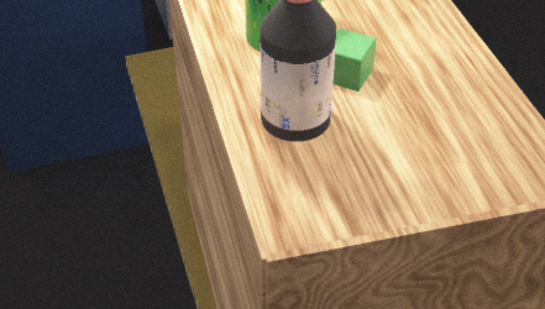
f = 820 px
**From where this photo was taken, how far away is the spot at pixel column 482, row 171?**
77.7 centimetres

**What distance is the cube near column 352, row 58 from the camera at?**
83.1 centimetres

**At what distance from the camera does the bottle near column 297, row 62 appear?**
73.5 centimetres

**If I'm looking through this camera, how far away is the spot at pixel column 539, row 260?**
80.1 centimetres

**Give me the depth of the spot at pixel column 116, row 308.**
213.2 centimetres

